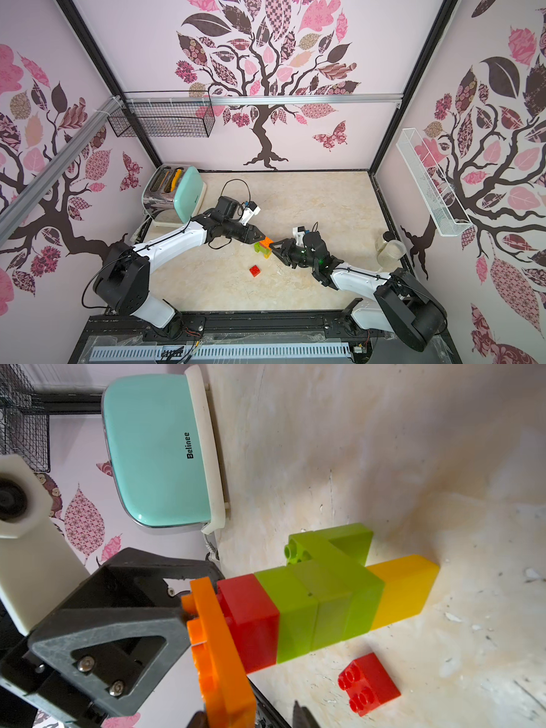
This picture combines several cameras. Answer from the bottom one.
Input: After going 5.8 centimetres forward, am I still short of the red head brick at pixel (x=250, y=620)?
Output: Nope
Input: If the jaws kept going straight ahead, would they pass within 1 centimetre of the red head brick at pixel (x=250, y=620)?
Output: Nope
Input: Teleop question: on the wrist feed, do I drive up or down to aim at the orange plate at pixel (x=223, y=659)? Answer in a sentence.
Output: It has to go up to point at the orange plate at pixel (x=223, y=659).
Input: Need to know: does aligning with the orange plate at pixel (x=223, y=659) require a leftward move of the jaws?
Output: Yep
